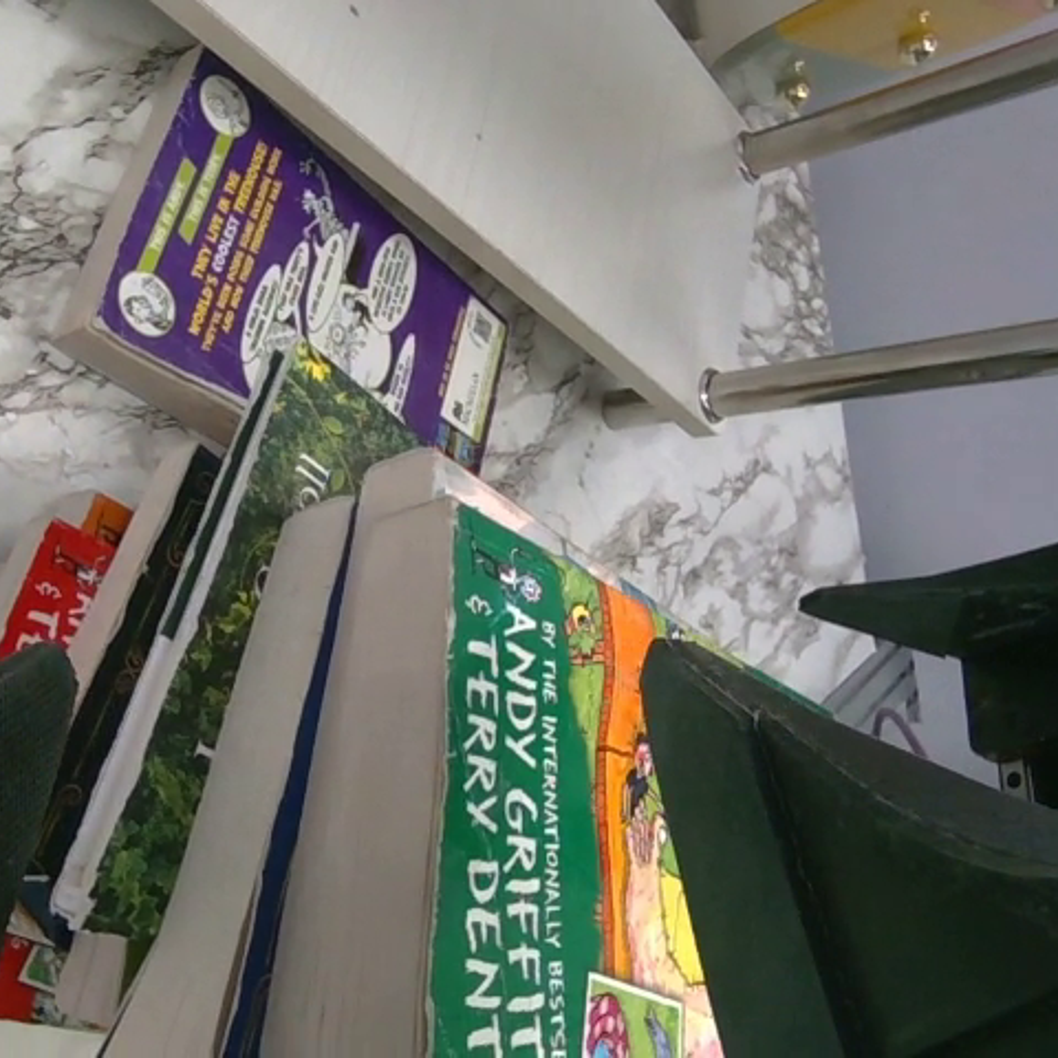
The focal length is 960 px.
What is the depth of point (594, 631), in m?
0.210
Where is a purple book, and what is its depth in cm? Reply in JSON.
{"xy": [252, 258], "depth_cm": 36.8}
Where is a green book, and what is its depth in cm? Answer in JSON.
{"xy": [318, 430], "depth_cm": 25.5}
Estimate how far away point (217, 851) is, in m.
0.202
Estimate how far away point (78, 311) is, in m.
0.327
